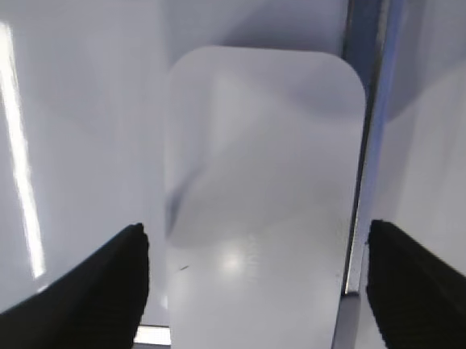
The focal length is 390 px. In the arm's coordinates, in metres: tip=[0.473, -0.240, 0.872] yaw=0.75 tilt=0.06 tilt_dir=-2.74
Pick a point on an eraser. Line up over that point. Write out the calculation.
Eraser: at (262, 204)
Where the gripper would land: (257, 228)
Gap right in the picture ≈ 0.001 m
Gap up in the picture ≈ 0.009 m
Picture right, in the arm's axes = (cos(yaw), sin(yaw)) = (cos(0.75), sin(0.75)) = (0.732, 0.682)
Picture up, in the arm's axes = (-sin(yaw), cos(yaw)) = (-0.682, 0.732)
Move = gap right × picture right + gap up × picture up = 0.001 × (0.732, 0.682) + 0.009 × (-0.682, 0.732) = (-0.005, 0.007) m
New position = tip + move = (0.473, -0.240) + (-0.005, 0.007) = (0.468, -0.233) m
Length of the move = √((-0.005)² + 0.007²) = 0.009 m
Already lined up (within 0.02 m)? 0.009 < 0.02, so yes
